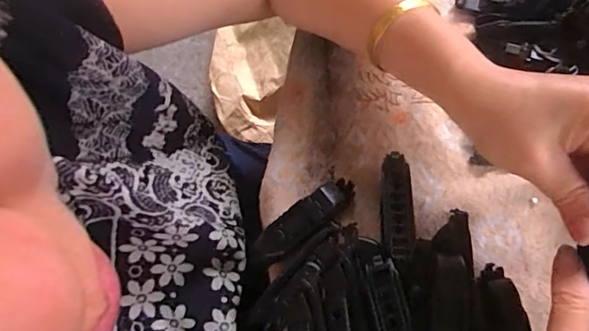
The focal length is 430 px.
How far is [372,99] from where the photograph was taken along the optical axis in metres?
0.328

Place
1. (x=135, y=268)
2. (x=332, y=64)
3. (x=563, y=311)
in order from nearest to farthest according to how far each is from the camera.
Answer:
(x=563, y=311) < (x=135, y=268) < (x=332, y=64)

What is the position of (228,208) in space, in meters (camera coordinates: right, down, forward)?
(-0.047, 0.033, 0.347)

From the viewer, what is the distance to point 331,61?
13.49 inches

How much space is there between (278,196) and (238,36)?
85.9 cm

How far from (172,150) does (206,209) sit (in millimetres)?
49

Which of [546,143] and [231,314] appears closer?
[546,143]

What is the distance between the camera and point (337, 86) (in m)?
0.336

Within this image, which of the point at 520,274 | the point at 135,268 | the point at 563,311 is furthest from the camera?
the point at 135,268

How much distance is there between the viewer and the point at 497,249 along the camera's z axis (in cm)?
28.1

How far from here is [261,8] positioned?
339 mm

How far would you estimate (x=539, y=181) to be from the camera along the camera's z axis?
7.81 inches

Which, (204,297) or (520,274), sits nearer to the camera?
(520,274)

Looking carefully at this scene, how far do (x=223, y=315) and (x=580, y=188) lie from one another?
0.792 feet

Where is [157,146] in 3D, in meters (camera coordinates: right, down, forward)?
(-0.091, -0.013, 0.321)

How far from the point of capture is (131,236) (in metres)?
0.293

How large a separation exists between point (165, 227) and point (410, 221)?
153mm

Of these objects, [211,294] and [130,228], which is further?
[211,294]

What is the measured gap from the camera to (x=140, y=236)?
0.293 meters

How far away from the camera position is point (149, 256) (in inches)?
12.22

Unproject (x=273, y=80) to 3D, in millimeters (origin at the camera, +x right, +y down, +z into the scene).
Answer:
(-40, -188, 974)

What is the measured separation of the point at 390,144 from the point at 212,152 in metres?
0.143

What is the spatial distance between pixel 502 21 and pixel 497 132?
15.6cm
